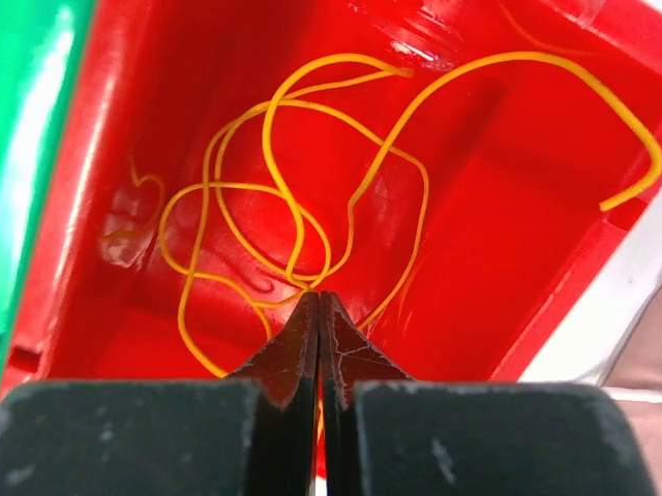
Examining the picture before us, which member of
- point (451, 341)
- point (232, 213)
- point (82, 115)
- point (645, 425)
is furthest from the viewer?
point (645, 425)

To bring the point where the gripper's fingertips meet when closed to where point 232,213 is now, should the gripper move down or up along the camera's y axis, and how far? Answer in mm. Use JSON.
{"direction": "up", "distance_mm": 31}

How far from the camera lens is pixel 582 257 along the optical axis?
0.10m

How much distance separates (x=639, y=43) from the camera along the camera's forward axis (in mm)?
88

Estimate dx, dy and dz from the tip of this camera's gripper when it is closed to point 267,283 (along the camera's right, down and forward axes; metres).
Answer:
(-0.022, -0.003, 0.034)

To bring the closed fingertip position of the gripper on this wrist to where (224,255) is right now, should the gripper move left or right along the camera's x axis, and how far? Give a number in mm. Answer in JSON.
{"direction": "left", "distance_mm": 38}

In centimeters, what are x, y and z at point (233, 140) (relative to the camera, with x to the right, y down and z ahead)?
(-3.6, -3.9, 16.2)

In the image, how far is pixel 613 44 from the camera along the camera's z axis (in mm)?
88

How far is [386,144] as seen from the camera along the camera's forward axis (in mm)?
166

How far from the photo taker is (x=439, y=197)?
0.17 m

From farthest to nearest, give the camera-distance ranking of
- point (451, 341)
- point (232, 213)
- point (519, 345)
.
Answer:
point (232, 213) → point (451, 341) → point (519, 345)

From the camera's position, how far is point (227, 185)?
0.17 metres

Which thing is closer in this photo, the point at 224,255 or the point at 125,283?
the point at 125,283

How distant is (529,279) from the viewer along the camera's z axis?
11.4 cm

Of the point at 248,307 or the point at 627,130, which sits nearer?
the point at 627,130

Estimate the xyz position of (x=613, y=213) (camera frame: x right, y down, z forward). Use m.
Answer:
(0.063, -0.008, 0.100)

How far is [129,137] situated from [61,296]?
0.04 m

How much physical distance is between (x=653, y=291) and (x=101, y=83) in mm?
225

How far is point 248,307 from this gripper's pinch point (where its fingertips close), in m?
0.05

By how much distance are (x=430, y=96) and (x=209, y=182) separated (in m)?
0.09

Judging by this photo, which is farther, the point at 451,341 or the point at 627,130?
the point at 451,341

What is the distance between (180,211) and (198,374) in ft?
0.21

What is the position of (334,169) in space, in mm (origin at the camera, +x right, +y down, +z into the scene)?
(1, -29, 168)

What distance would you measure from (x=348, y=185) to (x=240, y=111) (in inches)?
1.87

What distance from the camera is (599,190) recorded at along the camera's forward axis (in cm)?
10.3

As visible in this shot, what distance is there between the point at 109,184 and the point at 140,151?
1.4 centimetres

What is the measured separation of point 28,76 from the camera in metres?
0.08
